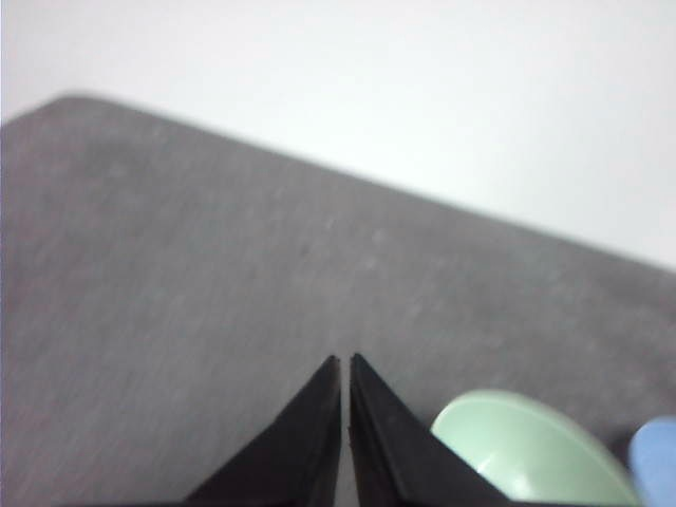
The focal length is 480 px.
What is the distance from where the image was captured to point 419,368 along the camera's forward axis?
415 mm

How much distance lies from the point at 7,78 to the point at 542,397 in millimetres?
793

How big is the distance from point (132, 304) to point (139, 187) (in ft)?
0.689

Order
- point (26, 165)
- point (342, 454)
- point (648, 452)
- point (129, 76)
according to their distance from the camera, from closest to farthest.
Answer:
1. point (342, 454)
2. point (648, 452)
3. point (26, 165)
4. point (129, 76)

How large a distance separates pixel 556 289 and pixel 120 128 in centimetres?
63.1

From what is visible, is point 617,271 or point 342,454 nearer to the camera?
point 342,454

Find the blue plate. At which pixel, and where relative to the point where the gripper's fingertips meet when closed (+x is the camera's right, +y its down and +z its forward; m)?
(657,457), offset (0.253, 0.137, 0.268)

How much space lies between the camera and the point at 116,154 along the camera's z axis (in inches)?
22.97

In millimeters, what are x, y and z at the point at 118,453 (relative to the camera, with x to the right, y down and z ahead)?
(-125, 110, 265)

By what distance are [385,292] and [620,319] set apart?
355 mm

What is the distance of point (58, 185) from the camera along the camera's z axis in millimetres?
482

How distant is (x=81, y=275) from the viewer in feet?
1.244

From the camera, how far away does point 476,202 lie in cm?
81.1

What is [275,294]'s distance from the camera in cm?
44.0

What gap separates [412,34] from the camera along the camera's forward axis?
0.678 m

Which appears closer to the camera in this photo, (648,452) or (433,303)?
(648,452)

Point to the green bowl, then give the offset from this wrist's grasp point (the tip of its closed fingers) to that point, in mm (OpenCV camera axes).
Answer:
(526, 455), offset (121, 107, 203)

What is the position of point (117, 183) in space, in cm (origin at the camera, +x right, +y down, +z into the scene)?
(-24.8, -7.7, 52.5)

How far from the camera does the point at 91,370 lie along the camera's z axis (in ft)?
1.003
